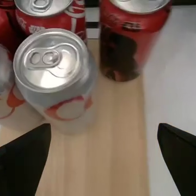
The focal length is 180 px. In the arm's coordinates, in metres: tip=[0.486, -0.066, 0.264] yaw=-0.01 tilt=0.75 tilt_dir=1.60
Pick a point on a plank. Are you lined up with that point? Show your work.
Plank: at (117, 115)
Where the gripper would land, going straight down: (99, 152)
Error right in the picture ≈ 0.026 m
Error up in the picture ≈ 0.048 m
Picture right, in the arm's axes = (cos(yaw), sin(yaw)) = (cos(-0.01), sin(-0.01)) = (1.000, -0.010)
Picture up, in the arm's axes = (-sin(yaw), cos(yaw)) = (0.010, 1.000)
Move = error right × picture right + error up × picture up = 0.026 × (1.000, -0.010) + 0.048 × (0.010, 1.000) = (0.026, 0.048) m
Target = tip + move = (0.486, -0.066) + (0.026, 0.048) = (0.512, -0.018) m
Distance to move = √(0.026² + 0.048²) = 0.055 m
Lined up (within 0.02 m)? 0.055 ≥ 0.02, so no
